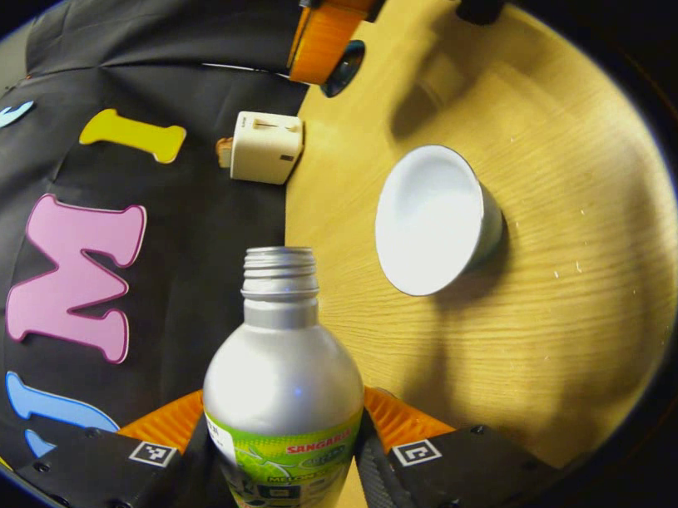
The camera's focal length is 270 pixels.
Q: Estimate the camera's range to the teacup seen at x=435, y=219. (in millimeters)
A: about 141 mm
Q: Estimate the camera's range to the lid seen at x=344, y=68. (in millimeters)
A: about 147 mm
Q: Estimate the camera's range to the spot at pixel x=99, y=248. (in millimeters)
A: about 381 mm
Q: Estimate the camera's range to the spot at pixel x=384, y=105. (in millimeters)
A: about 285 mm
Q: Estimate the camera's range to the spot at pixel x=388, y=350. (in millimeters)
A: about 226 mm
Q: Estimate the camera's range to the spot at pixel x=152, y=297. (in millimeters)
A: about 431 mm
